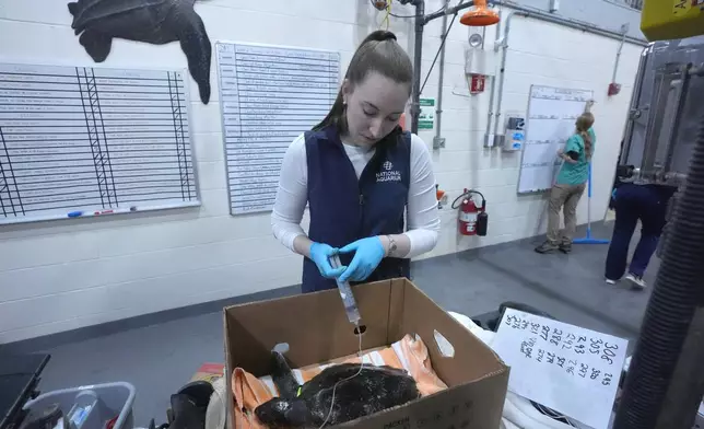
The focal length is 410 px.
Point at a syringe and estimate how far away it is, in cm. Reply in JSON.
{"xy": [347, 294], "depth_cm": 95.5}
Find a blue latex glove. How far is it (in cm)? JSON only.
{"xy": [363, 258], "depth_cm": 99.0}
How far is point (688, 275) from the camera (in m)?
0.628
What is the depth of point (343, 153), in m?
1.057
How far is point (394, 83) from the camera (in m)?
0.970
